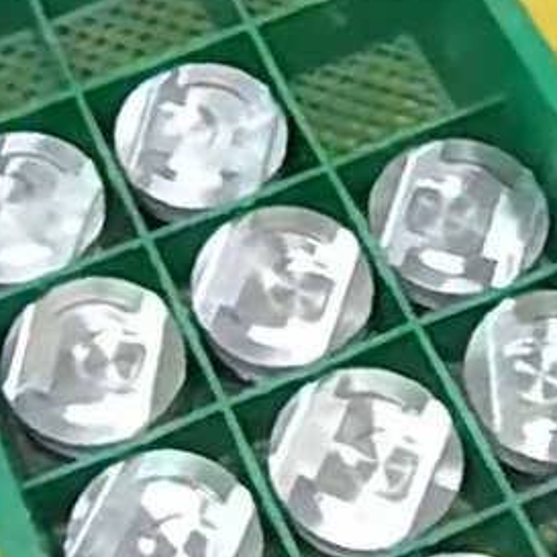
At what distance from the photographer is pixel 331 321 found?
0.614 metres

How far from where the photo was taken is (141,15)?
0.767m

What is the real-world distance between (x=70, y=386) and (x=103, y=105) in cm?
15.4

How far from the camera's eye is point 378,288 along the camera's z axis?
0.618m

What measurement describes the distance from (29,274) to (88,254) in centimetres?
3.1

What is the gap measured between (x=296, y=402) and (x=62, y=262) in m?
0.136

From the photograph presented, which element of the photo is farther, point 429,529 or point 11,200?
point 11,200

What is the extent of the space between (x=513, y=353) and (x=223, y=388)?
0.134m

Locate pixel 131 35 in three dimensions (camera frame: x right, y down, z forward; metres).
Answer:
(-0.085, -0.140, 0.767)

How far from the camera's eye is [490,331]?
2.005 feet

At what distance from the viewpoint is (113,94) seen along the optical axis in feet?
2.197

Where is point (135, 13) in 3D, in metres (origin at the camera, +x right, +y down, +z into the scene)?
(-0.083, -0.153, 0.765)

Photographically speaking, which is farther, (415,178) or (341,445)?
(415,178)

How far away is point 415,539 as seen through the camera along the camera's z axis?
1.858ft

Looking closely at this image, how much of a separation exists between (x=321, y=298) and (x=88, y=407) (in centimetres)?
12.0

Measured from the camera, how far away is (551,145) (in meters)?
0.643

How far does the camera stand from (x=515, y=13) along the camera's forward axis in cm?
64.2

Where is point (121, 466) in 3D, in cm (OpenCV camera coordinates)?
(-7.0, 8.3, 57.8)

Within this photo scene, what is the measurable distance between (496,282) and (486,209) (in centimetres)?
3.8

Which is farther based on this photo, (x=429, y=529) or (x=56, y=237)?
(x=56, y=237)

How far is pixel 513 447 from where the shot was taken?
0.600 metres
